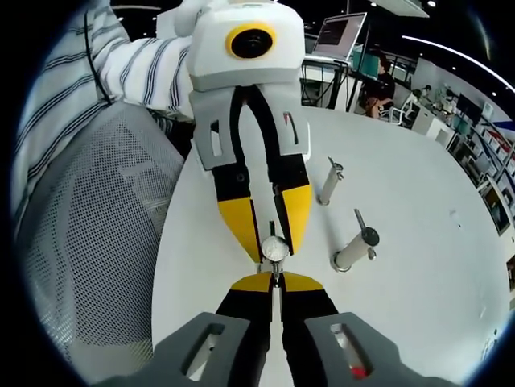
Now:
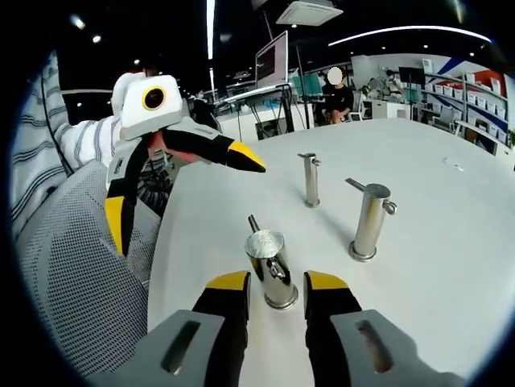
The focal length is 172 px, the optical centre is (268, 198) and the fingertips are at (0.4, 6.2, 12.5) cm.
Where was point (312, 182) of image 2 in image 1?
[330, 186]
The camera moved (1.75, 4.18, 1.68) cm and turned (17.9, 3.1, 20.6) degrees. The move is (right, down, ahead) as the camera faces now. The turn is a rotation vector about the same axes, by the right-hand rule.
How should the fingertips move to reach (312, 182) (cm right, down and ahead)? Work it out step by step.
In image 1: (330, 186)
Lens distortion: small
Corrected for the turn = (330, 186) rotated by (-17.9, -3.1, -20.6) degrees = (322, 220)
Shift in y = 220 − 182 = 38 px
Pixels from centre = 220 − 198 = 22 px
Depth = (focal length × move down − pixels from centre × move ahead) / shift = (172 × 4.18 − 22 × 1.68) / 38 = (718.96 − 36.96) / 38 = 682 / 38 = 17.9 cm
Right of the camera = (x − centre x) × depth / focal length = (312 − 268) × 17.9 / 172 = 4.6 cm
Down from the camera = (y − centre y) × depth / focal length = (182 − 198) × 17.9 / 172 = -1.7 cm
Offset = (right, down, depth) − fingertips = (4.6, -1.7, 17.9) − (0.4, 6.2, 12.5) = (4.2, -7.9, 5.4) cm
Between the fingers? no
